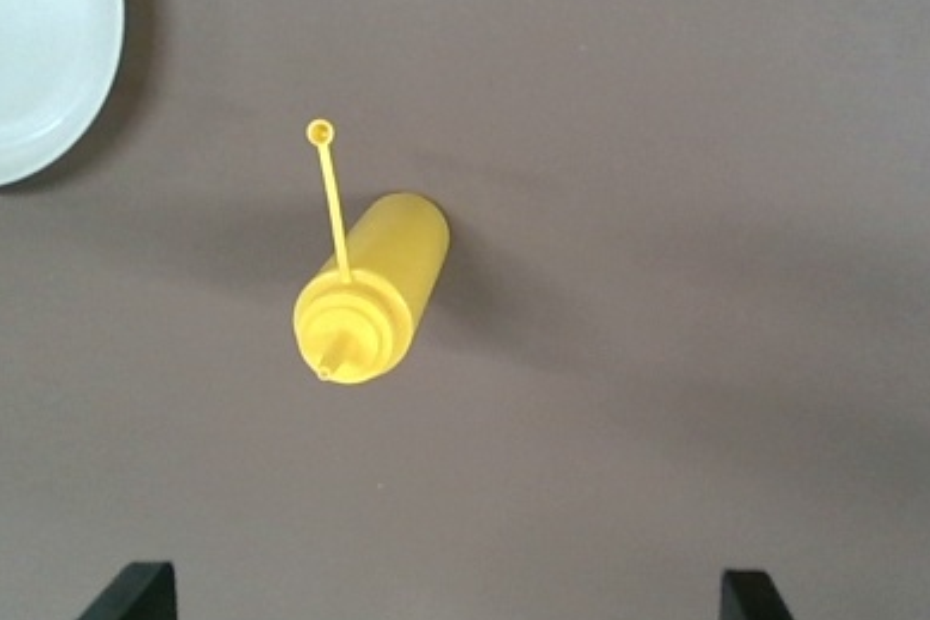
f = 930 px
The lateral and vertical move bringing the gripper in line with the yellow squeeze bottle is 48 mm left and 17 mm up.
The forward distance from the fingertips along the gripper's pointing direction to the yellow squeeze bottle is 193 mm.
